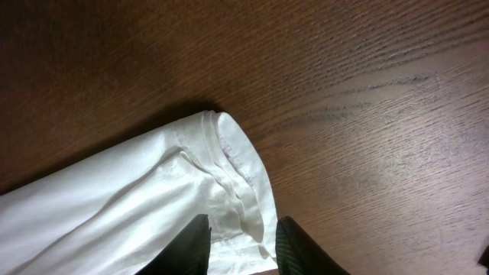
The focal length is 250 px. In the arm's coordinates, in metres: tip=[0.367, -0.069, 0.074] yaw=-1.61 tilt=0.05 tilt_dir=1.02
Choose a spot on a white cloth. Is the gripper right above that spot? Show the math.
White cloth: pixel (92, 220)
Spot straight below the gripper: (247, 147)
Offset right in the picture ≈ -0.119 m
Offset up in the picture ≈ -0.067 m
Picture right, in the arm's axes = (cos(yaw), sin(yaw)) = (cos(-1.61), sin(-1.61)) = (-0.039, -0.999)
Picture up, in the arm's axes = (-sin(yaw), cos(yaw)) = (0.999, -0.039)
Move = offset right × picture right + offset up × picture up = -0.119 × (-0.039, -0.999) + (-0.067) × (0.999, -0.039) = (-0.062, 0.121) m
New position = tip + move = (0.367, -0.069) + (-0.062, 0.121) = (0.305, 0.052) m
Length of the move = √((-0.062)² + 0.121²) = 0.136 m
Lined up (within 0.02 m)? 0.136 ≥ 0.02, so no
